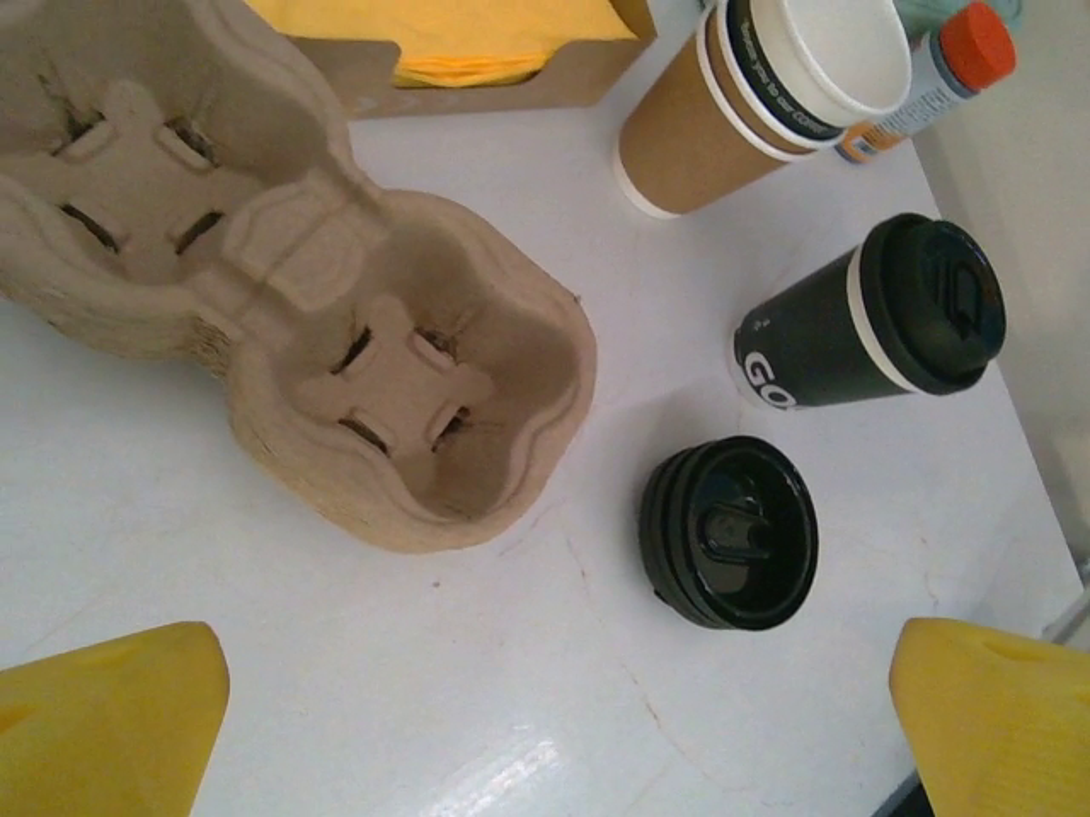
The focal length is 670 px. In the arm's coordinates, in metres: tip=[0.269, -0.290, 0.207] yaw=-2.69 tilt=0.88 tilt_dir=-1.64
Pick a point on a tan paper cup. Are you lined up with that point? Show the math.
Tan paper cup: at (694, 143)
Going straight down, the gripper lands at: (299, 625)
Gap right in the picture ≈ 0.151 m
Gap up in the picture ≈ 0.221 m
Picture right, in the arm's axes = (cos(yaw), sin(yaw)) = (cos(-2.69), sin(-2.69)) = (-0.900, -0.436)
Picture up, in the arm's axes = (-sin(yaw), cos(yaw)) = (0.436, -0.900)
Move = gap right × picture right + gap up × picture up = 0.151 × (-0.900, -0.436) + 0.221 × (0.436, -0.900) = (-0.040, -0.265) m
New position = tip + move = (0.269, -0.290) + (-0.040, -0.265) = (0.229, -0.555) m
Length of the move = √((-0.040)² + (-0.265)²) = 0.268 m
Lined up (within 0.02 m)? 0.268 ≥ 0.02, so no
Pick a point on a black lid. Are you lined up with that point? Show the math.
Black lid: at (932, 293)
Going straight down, the gripper lands at: (299, 625)
Gap right in the picture ≈ 0.232 m
Gap up in the picture ≈ 0.137 m
Picture right, in the arm's axes = (cos(yaw), sin(yaw)) = (cos(-2.69), sin(-2.69)) = (-0.900, -0.436)
Picture up, in the arm's axes = (-sin(yaw), cos(yaw)) = (0.436, -0.900)
Move = gap right × picture right + gap up × picture up = 0.232 × (-0.900, -0.436) + 0.137 × (0.436, -0.900) = (-0.149, -0.224) m
New position = tip + move = (0.269, -0.290) + (-0.149, -0.224) = (0.120, -0.514) m
Length of the move = √((-0.149)² + (-0.224)²) = 0.269 m
Lined up (within 0.02 m)? 0.269 ≥ 0.02, so no
